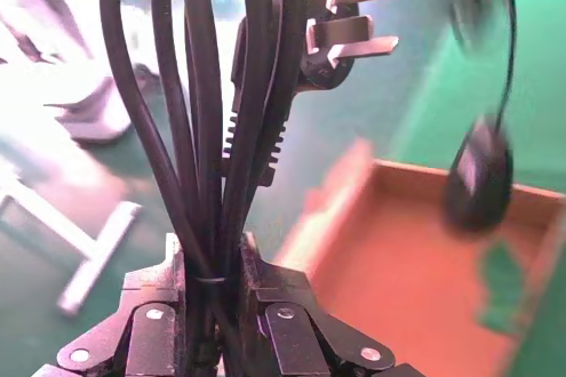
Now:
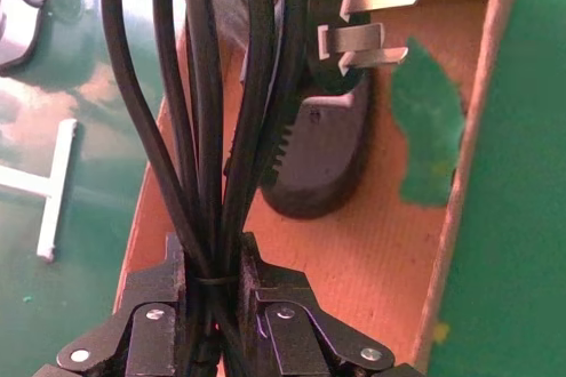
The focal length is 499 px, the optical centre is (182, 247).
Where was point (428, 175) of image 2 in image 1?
[495, 314]
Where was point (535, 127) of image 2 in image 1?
[565, 304]
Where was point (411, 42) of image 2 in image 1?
[496, 238]
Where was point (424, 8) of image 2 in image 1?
[506, 227]
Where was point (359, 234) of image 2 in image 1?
[444, 338]
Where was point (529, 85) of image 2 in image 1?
[564, 281]
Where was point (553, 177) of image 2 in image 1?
out of view
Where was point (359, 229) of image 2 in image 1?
[444, 335]
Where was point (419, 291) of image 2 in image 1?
out of view
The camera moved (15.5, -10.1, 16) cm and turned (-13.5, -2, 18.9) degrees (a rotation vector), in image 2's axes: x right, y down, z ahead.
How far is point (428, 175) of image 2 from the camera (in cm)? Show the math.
Match in image 1: (495, 314)
Lens distortion: small
Corrected for the turn = (495, 314) rotated by (13.5, 2, -18.9) degrees = (512, 85)
Disparity in y = 85 - 175 = -90 px
Pixels from centre = 85 - 247 = -162 px
Depth = (focal length · move down - pixels from centre · move ahead) / disparity = (499 · (-10.1) - (-162) · 16) / (-90) = (-5039.9 - (-2592)) / (-90) = -2447.9 / (-90) = 27.2 cm
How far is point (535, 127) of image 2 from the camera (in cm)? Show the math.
Match in image 1: (565, 304)
Lens distortion: small
Corrected for the turn = (565, 304) rotated by (13.5, 2, -18.9) degrees = (584, 49)
Disparity in y = 49 - 127 = -78 px
Pixels from centre = 49 - 247 = -198 px
Depth = (focal length · move down - pixels from centre · move ahead) / disparity = (499 · (-10.1) - (-198) · 16) / (-78) = (-5039.9 - (-3168)) / (-78) = -1871.9 / (-78) = 24.0 cm
